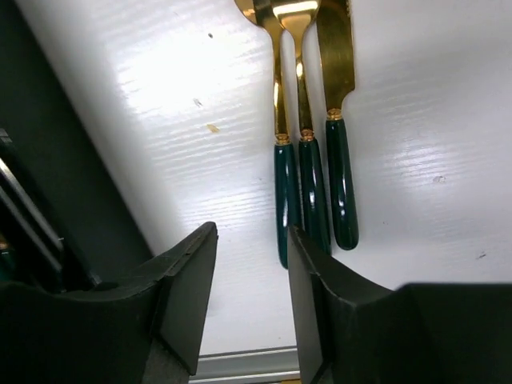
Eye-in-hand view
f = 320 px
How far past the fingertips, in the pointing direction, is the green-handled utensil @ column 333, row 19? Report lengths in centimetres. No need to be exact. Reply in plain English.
Still 7 centimetres.
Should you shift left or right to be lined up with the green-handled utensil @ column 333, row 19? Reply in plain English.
From what I can see, right.
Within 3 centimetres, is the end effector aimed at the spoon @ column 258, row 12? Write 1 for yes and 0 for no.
0
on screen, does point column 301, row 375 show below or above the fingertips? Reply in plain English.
In the picture, point column 301, row 375 is below the fingertips.
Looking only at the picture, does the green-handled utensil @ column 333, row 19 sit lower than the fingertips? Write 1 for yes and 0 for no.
0.
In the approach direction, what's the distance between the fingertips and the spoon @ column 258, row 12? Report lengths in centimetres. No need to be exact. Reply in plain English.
That'd be 8 centimetres.
